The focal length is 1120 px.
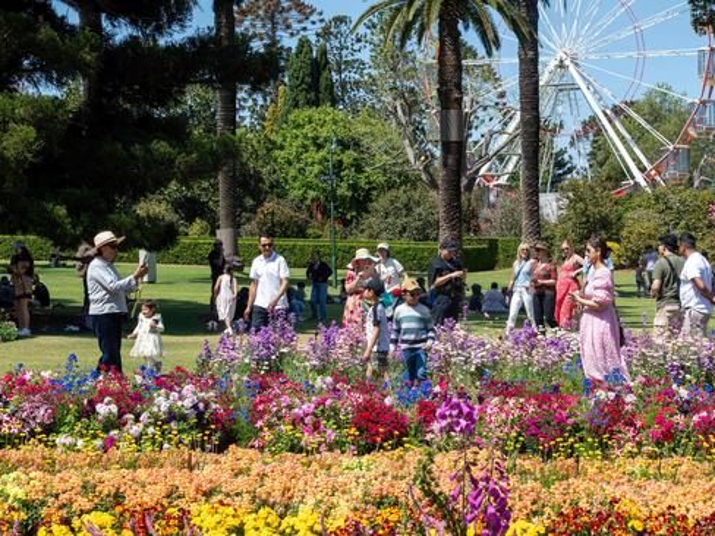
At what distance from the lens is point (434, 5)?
60.9 feet

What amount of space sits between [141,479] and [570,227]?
1262 inches

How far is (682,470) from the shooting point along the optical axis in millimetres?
6909

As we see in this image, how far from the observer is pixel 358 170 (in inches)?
2305

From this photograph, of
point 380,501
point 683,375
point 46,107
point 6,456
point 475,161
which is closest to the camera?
point 380,501

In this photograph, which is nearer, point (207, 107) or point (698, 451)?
point (698, 451)

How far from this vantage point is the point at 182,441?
8106mm

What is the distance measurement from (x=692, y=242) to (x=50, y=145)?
10480 millimetres

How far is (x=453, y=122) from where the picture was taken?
19.4 metres

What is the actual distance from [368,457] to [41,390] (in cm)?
278

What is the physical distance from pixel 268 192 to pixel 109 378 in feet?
171

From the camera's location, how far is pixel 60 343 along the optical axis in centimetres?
1644

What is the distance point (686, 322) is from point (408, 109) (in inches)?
1754

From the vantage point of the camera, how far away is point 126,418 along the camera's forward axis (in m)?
8.06

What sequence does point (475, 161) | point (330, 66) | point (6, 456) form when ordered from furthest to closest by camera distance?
point (330, 66)
point (475, 161)
point (6, 456)

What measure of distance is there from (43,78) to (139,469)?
14448mm

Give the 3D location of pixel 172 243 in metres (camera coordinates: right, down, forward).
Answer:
(-3.46, -0.45, 21.05)

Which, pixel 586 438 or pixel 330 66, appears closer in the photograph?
pixel 586 438

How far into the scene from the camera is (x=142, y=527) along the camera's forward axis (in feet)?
17.9

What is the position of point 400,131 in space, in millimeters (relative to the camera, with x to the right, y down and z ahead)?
(2120, -6714, 55061)

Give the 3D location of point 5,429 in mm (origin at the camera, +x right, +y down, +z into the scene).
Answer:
(-2534, 1164, 8141)

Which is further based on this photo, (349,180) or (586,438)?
(349,180)

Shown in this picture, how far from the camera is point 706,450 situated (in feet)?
25.3
